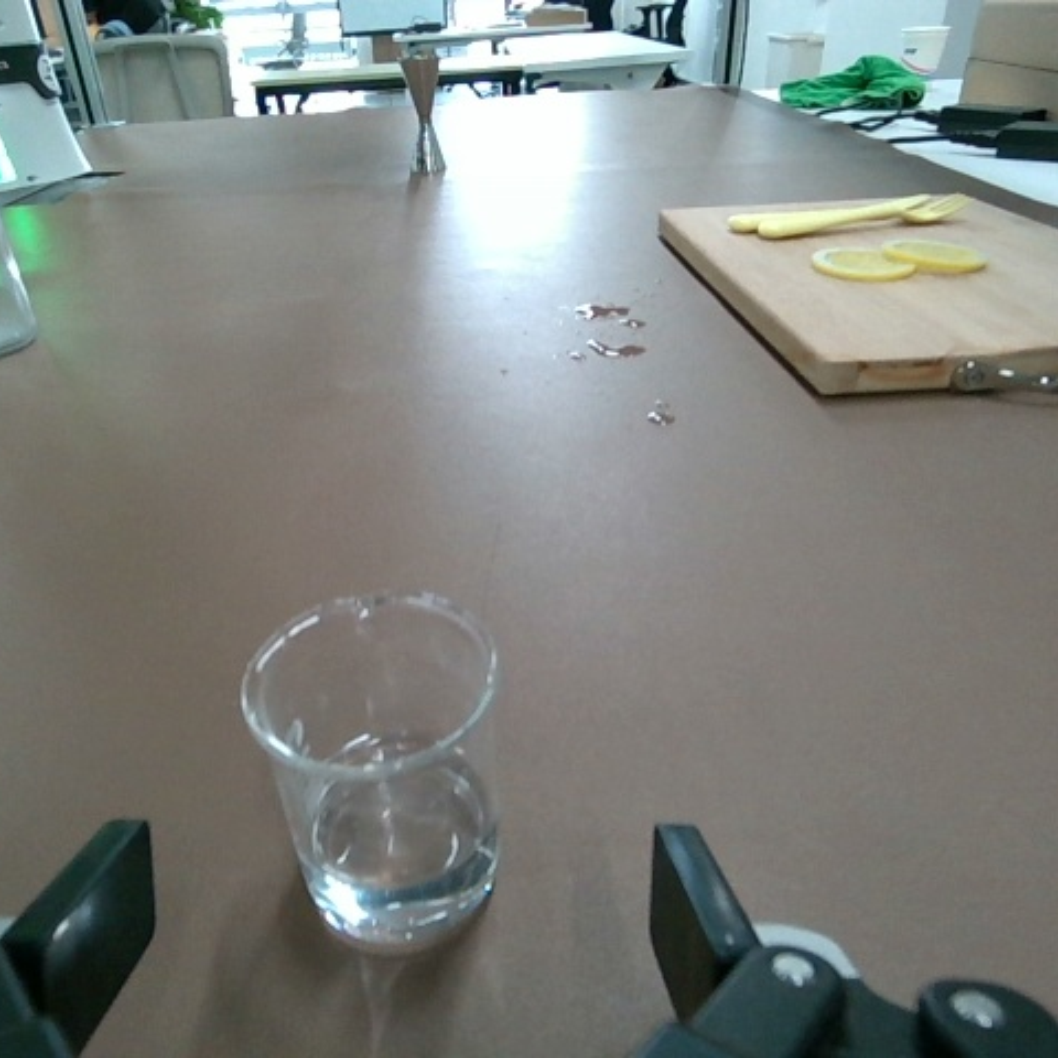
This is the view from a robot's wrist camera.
the cup seen at column 369, row 695 real-world length:
8 cm
